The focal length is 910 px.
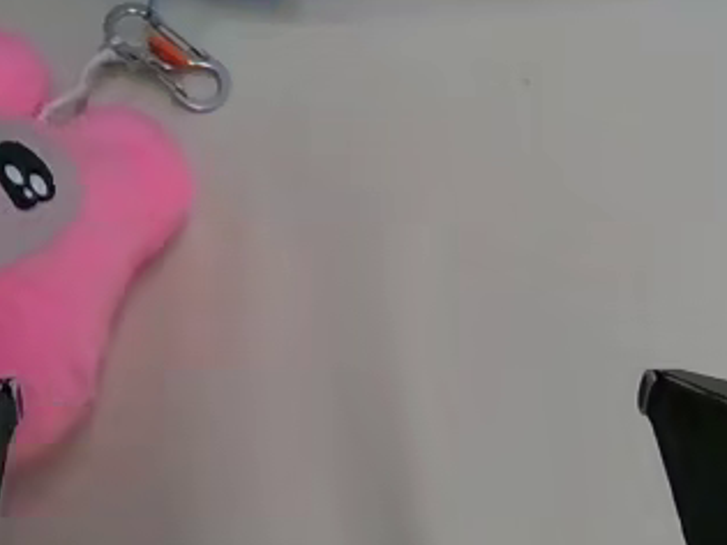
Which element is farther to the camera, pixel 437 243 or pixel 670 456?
pixel 437 243

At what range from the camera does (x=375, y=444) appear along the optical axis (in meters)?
0.192

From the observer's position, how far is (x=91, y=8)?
23.1cm

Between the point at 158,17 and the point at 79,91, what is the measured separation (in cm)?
3.3

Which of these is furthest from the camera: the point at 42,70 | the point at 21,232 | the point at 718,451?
the point at 42,70

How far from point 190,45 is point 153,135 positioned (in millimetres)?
44

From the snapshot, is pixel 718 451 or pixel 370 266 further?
pixel 370 266

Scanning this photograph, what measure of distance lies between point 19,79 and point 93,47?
3.3 centimetres

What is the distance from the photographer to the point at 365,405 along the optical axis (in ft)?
0.643

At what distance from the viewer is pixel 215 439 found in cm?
18.8

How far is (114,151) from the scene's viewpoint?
0.184 m

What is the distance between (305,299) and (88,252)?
0.191 feet

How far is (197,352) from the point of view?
7.74 inches

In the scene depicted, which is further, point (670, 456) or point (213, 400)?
point (213, 400)

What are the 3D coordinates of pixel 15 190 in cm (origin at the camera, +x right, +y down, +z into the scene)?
(-6.1, -1.4, 15.6)

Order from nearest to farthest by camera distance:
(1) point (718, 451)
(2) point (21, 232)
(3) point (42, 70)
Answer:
(1) point (718, 451) < (2) point (21, 232) < (3) point (42, 70)

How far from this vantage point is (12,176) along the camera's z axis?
15.8 cm

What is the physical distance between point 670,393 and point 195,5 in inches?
7.14

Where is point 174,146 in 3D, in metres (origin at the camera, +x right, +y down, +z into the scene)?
(-0.042, -0.028, 0.203)

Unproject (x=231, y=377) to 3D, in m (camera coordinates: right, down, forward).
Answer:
(-0.029, 0.023, 0.195)

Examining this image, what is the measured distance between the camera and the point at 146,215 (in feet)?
0.597

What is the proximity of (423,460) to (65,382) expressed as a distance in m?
0.078

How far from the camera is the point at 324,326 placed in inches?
8.02
